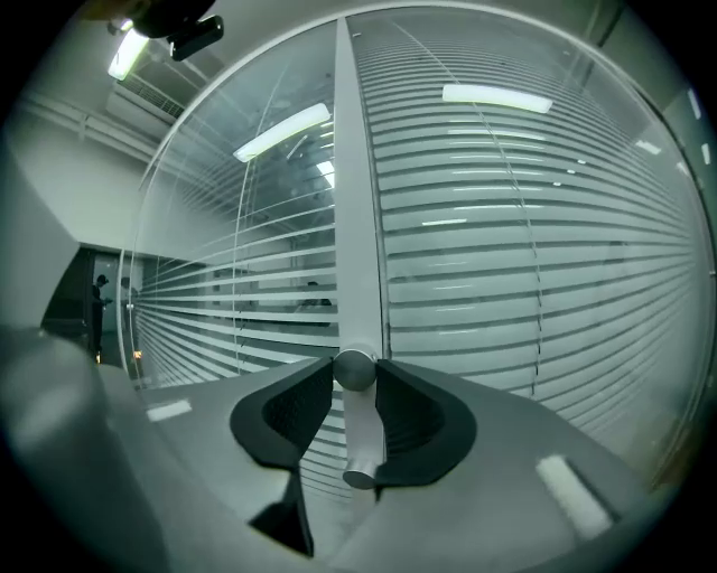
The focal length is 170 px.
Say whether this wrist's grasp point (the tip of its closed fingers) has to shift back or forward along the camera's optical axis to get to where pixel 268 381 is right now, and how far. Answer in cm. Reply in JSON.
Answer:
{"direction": "back", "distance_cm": 4.5}

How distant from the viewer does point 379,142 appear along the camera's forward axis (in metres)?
0.161

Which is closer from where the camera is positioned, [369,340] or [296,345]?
[369,340]

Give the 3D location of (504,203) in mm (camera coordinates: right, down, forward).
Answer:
(139, -76, 123)

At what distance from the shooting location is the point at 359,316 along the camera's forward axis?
0.120 metres

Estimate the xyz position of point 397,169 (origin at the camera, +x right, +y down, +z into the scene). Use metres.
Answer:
(0.040, -0.117, 0.155)

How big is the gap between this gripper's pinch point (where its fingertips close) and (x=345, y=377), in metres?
0.011

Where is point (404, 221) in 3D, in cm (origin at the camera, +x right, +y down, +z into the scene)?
(4.3, -5.8, 15.1)

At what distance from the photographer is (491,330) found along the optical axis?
123 mm

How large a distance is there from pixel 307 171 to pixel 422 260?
0.167 meters

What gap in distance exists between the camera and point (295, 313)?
0.171 metres

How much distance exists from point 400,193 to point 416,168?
0.110 feet

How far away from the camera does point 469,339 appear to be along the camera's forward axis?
5.04 inches

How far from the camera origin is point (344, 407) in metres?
0.120

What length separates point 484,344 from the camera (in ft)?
0.406

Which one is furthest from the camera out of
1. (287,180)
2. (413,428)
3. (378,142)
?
(287,180)

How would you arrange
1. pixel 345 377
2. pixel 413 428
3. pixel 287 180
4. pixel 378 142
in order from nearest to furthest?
pixel 413 428
pixel 345 377
pixel 378 142
pixel 287 180

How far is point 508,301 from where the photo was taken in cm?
12.0

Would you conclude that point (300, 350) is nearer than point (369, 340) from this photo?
No

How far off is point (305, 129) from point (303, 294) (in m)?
0.232

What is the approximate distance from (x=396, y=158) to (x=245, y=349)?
29.2 centimetres

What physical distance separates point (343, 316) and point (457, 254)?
11.1 cm

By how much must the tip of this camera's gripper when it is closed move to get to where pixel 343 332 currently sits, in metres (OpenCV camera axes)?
(-0.005, -0.014, 0.020)

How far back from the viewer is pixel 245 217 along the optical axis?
201 mm

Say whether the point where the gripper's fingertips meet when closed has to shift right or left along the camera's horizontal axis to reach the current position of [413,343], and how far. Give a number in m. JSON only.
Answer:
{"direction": "right", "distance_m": 0.056}

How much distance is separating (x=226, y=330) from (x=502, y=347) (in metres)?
0.326

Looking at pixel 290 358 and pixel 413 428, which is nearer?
pixel 413 428
